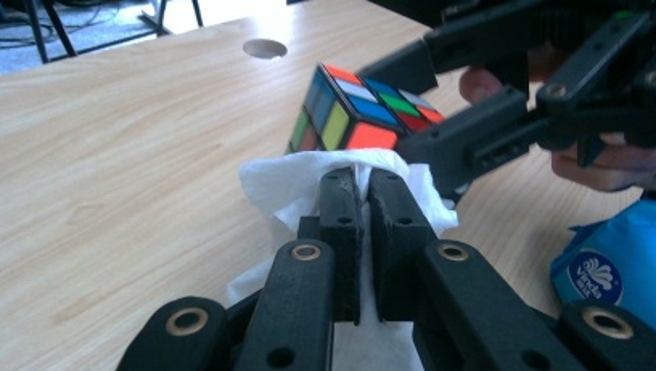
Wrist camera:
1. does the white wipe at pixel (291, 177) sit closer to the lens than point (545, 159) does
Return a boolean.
True
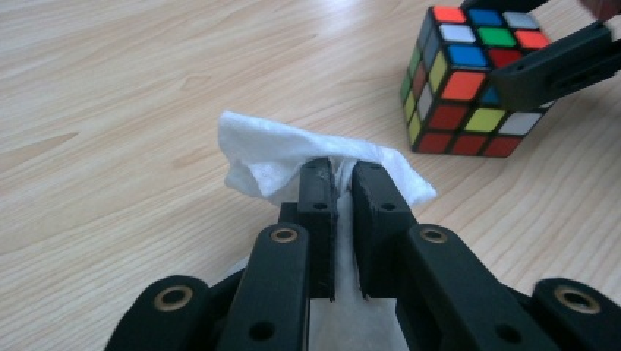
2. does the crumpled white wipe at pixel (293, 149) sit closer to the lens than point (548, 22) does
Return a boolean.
True
